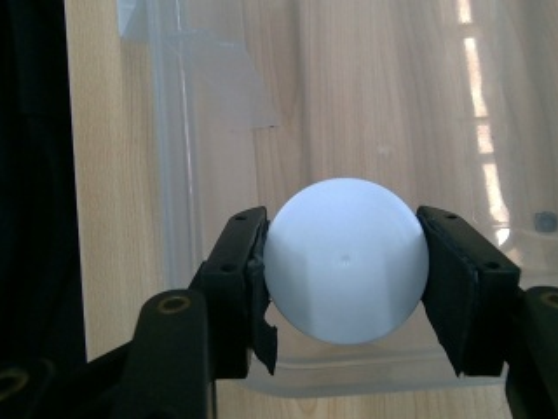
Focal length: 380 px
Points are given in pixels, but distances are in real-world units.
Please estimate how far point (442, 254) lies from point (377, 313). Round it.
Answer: About 2cm
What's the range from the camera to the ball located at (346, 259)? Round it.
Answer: About 9cm
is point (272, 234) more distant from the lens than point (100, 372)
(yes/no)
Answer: Yes
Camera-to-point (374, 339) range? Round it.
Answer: About 8cm
